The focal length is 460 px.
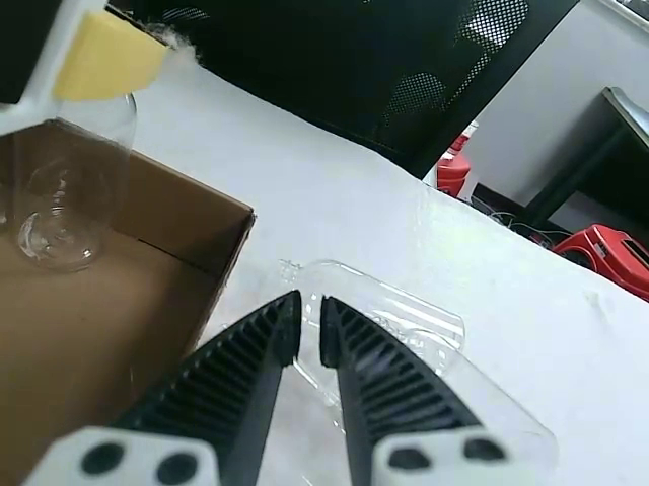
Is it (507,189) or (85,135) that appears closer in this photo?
(85,135)

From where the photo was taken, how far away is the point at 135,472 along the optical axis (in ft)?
0.223

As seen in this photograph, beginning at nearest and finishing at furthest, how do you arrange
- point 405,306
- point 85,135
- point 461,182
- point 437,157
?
point 85,135, point 405,306, point 437,157, point 461,182

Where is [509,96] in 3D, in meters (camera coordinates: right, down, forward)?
(0.804, -0.678, 2.115)

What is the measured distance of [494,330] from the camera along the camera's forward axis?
0.352m

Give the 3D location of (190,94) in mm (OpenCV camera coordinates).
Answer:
(-121, -124, 383)

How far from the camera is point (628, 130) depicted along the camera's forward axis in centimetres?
185.5

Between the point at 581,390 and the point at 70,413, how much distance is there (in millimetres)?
343

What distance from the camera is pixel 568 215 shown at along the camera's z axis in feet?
7.630

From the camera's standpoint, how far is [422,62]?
530 millimetres

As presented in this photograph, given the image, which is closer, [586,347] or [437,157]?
[586,347]

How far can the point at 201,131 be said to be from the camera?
0.356 m

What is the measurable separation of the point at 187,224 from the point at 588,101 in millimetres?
2292

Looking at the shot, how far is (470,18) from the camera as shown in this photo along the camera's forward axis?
19.15 inches

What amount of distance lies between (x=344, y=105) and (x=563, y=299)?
34.3 cm

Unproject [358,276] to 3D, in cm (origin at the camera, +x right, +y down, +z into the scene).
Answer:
(1.7, 2.4, 32.6)

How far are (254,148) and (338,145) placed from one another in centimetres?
9.4

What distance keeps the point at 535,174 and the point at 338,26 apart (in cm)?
209.4

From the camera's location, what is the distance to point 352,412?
0.099 meters

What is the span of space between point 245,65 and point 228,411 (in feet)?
1.856

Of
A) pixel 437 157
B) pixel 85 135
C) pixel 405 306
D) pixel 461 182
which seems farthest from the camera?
pixel 461 182

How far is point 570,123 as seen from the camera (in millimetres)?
2149

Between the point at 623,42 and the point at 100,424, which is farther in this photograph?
the point at 623,42
